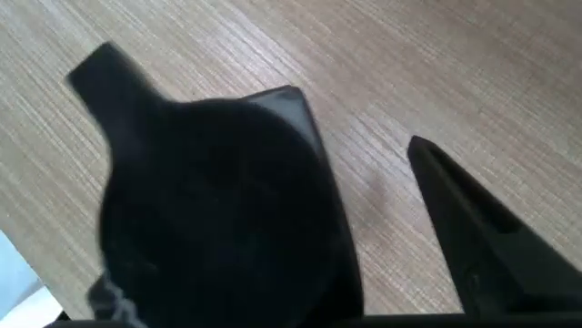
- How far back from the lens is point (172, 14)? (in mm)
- 194mm
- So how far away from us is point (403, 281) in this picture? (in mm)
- 149mm
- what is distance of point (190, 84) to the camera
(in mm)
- 183mm
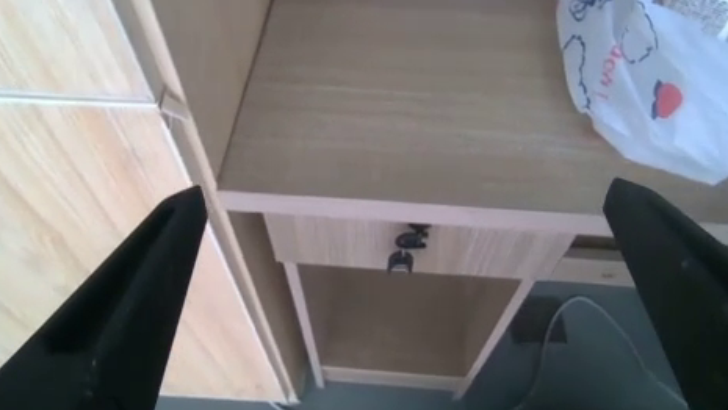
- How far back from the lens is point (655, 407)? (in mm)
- 1014mm
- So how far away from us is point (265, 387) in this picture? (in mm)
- 855mm
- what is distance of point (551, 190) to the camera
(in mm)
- 436mm
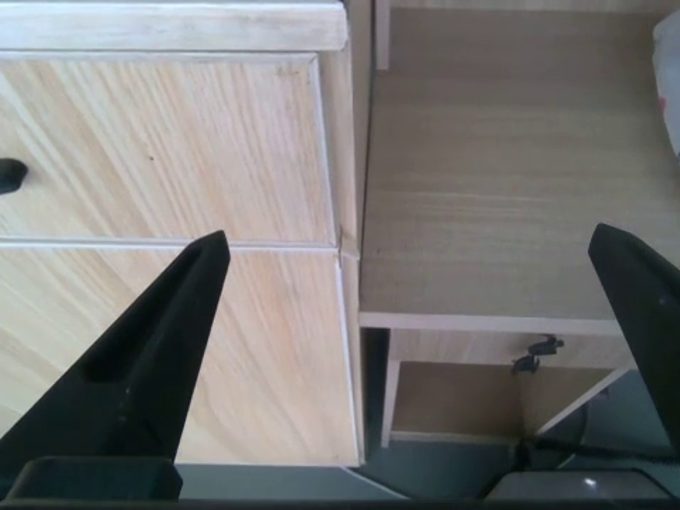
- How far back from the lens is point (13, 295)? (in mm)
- 351mm
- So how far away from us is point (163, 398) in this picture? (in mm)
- 93mm
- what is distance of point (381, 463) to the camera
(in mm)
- 965mm
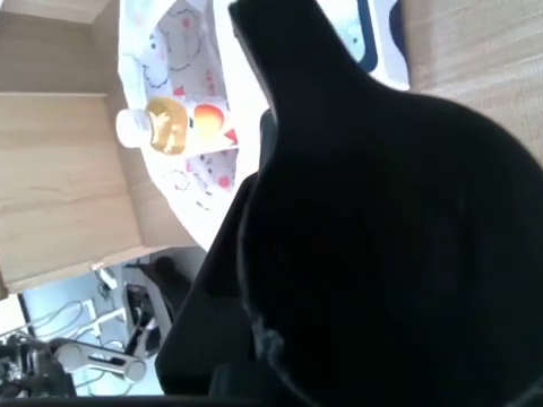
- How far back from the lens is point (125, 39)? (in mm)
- 416mm
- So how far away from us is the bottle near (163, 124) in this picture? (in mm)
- 393mm
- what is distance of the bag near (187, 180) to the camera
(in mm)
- 481mm
